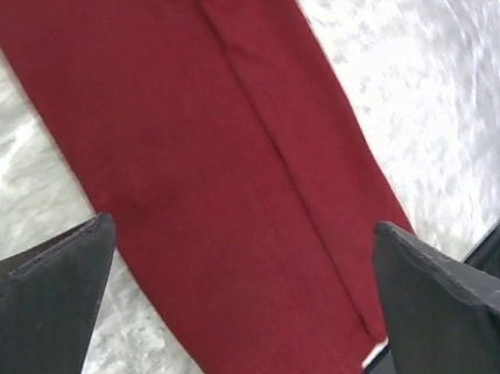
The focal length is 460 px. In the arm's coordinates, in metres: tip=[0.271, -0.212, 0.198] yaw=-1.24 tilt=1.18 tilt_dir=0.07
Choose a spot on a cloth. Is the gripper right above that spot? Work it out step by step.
Cloth: pixel (161, 49)
Going straight down, the gripper lands at: (109, 253)
Offset right in the picture ~ 0.022 m
Offset up in the picture ~ 0.148 m
Picture right, in the arm's axes = (cos(yaw), sin(yaw)) = (cos(-1.24), sin(-1.24)) = (0.325, -0.946)
Picture up, in the arm's axes = (-sin(yaw), cos(yaw)) = (0.946, 0.325)
Move = offset right * picture right + offset up * picture up = 0.022 * (0.325, -0.946) + 0.148 * (0.946, 0.325) = (0.147, 0.027) m
Target = tip + move = (0.271, -0.212) + (0.147, 0.027) = (0.418, -0.185) m
Length of the move = sqrt(0.147**2 + 0.027**2) = 0.149 m
Lined up (within 0.02 m)? 0.149 >= 0.02, so no
